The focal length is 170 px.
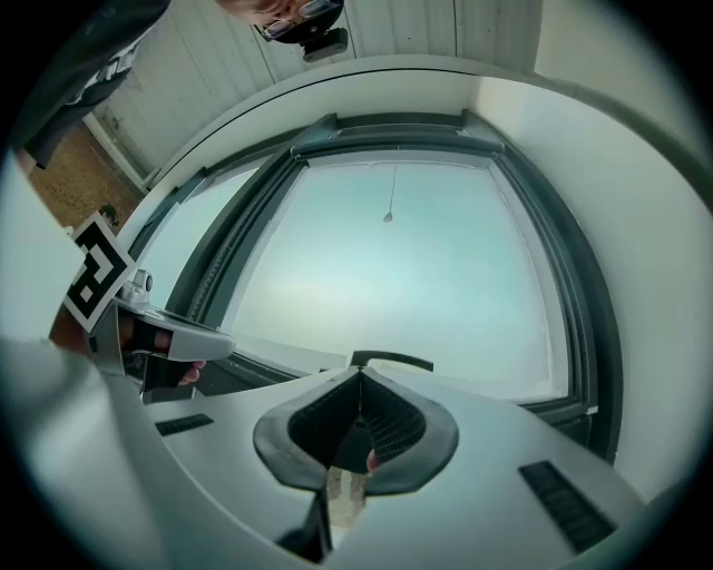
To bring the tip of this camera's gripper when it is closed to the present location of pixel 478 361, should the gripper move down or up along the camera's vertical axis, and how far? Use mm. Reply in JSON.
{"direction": "down", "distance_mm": 81}

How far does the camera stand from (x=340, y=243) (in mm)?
412

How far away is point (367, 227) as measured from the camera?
0.423 m

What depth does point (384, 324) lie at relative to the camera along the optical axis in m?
0.305

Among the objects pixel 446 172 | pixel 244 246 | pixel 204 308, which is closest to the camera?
pixel 204 308

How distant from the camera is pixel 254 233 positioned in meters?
0.452

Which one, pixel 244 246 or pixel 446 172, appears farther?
pixel 446 172

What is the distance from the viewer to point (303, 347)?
0.308 meters

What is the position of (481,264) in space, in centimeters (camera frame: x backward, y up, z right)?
(-32.5, 4.6, 27.3)

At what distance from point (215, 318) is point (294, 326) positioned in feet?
0.765

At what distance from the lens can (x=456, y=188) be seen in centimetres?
45.0

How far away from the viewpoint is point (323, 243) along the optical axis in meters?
0.423

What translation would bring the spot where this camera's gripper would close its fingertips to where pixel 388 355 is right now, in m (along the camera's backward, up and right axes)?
(-0.140, -0.056, 0.052)

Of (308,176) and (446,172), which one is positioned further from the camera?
(308,176)

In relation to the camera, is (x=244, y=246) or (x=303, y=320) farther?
(x=244, y=246)

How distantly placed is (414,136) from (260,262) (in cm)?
66.6

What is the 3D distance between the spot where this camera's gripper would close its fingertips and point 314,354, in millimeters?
221

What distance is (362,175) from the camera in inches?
21.78

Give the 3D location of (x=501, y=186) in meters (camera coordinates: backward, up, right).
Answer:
(-0.410, 0.329, 0.475)

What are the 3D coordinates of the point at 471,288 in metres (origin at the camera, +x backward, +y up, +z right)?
(-0.305, -0.008, 0.229)

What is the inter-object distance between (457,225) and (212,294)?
0.647 meters

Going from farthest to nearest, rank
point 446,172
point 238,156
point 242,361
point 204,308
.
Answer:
1. point 238,156
2. point 446,172
3. point 204,308
4. point 242,361

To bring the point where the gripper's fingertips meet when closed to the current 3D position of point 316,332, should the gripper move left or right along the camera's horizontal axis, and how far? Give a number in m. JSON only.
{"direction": "left", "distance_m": 0.076}

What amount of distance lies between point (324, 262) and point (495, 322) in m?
0.386

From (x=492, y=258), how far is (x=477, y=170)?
43.2 centimetres

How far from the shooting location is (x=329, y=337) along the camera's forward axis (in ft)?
1.017

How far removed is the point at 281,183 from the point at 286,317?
50.3 centimetres
